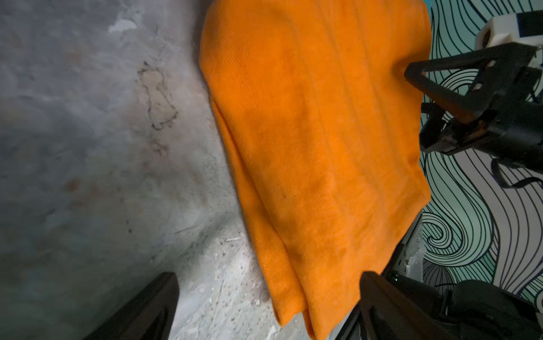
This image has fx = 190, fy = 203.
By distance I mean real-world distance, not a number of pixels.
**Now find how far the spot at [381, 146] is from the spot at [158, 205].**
Somewhere around 0.209 m.

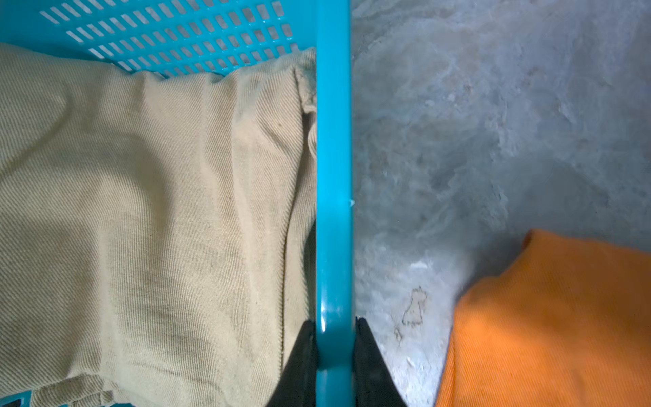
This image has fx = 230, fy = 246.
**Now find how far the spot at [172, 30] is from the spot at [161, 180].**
Somewhere around 0.100 m.

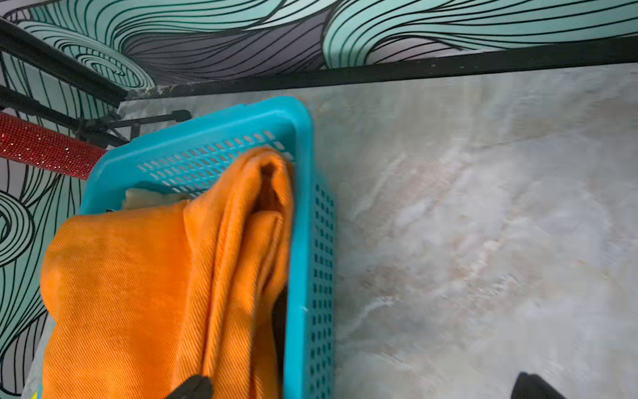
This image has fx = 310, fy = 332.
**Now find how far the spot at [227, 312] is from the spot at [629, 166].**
Somewhere around 0.285 m.

